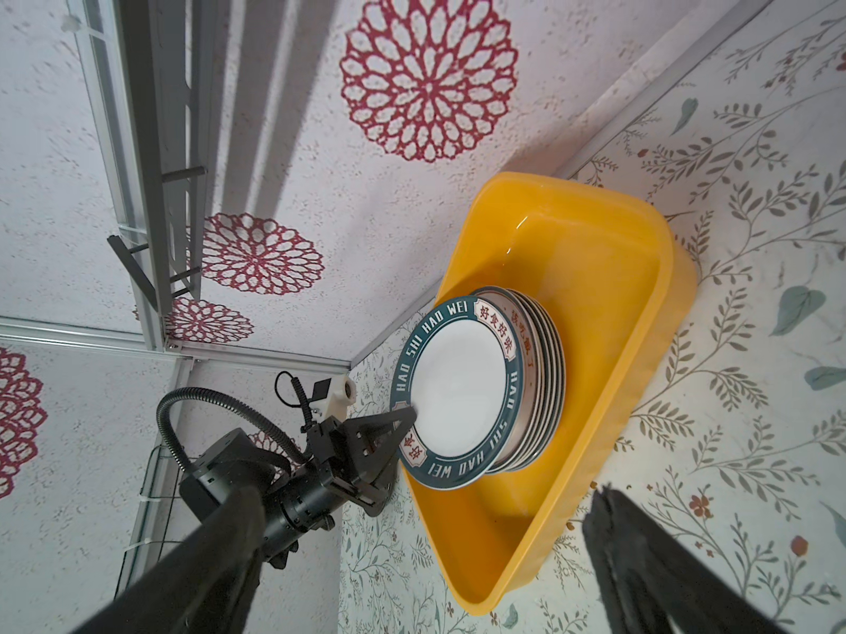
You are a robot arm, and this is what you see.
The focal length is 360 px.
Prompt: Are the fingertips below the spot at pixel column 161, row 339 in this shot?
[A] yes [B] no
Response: A

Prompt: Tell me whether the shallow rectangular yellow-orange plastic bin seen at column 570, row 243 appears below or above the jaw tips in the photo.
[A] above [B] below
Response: A

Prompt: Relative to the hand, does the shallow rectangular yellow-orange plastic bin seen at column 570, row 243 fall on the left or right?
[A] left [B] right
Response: B

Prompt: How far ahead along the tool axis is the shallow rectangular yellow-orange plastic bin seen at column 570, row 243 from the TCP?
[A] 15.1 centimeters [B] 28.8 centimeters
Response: B

